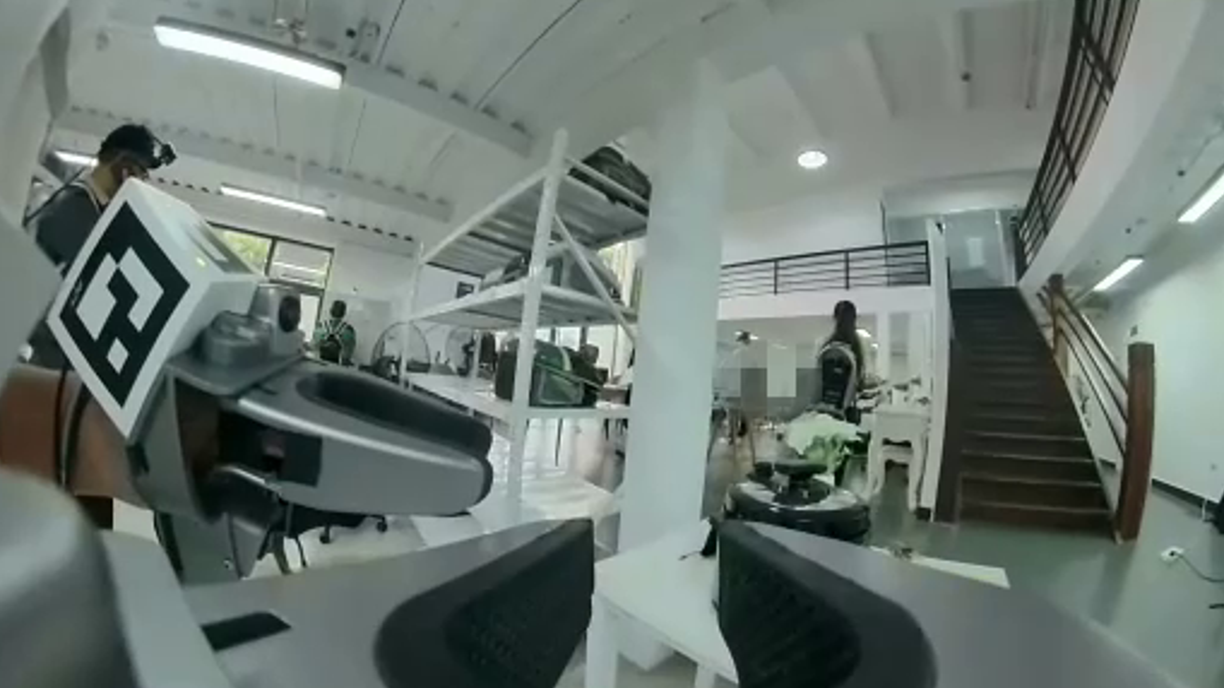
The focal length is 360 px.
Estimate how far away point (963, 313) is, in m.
4.551
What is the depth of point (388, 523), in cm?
201.4
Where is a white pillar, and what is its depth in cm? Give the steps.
Position in the image: (681, 301)
Endpoints: (642, 304), (718, 311)
Span in pixels = √((718 − 642)² + (311 − 304)²) = 76 px
Physical span ≈ 31.2 cm
Distance from the camera = focal length × physical span / span in pixels = 360 × 31.2 / 76 = 147.8 cm
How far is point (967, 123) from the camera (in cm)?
485.0
